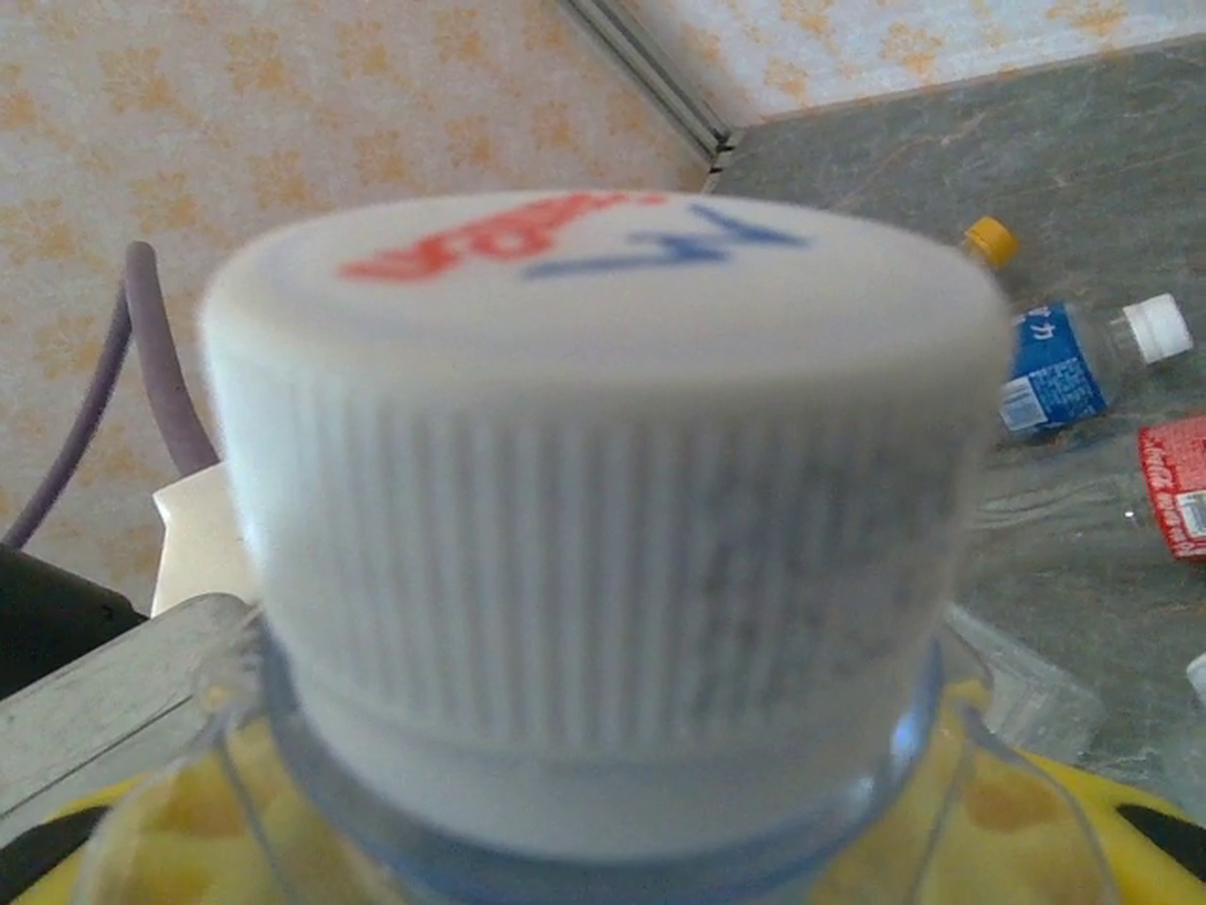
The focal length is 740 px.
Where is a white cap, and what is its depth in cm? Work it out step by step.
Location: (1157, 321)
Endpoints: (1148, 300), (1171, 357)
Size in pixels = √((1171 - 1148)² + (357 - 300)²) = 61 px
Actual size ≈ 3.0 cm
Depth = focal length × actual size / size in pixels = 740 × 3.0 / 61 = 36.4 cm
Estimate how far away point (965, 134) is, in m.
0.564
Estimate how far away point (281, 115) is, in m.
0.639
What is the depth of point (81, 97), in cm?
56.5
